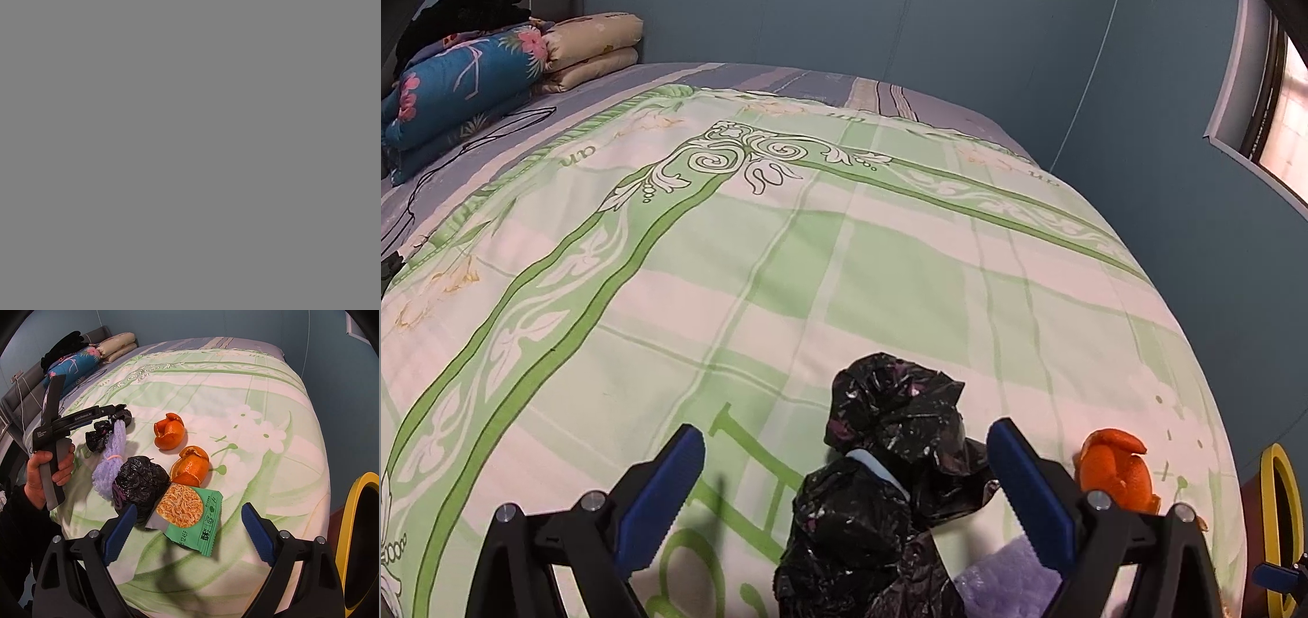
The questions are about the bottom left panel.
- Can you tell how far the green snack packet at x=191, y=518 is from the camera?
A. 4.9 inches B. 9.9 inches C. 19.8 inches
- A
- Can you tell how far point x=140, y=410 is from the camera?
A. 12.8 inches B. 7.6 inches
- A
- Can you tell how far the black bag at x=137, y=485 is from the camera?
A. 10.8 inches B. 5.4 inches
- B
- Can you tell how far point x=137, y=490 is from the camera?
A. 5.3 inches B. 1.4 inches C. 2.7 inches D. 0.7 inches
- A
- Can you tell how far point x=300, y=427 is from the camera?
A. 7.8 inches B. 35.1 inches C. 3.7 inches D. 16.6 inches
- A
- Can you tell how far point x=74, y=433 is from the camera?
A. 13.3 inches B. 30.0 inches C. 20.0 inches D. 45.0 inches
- A
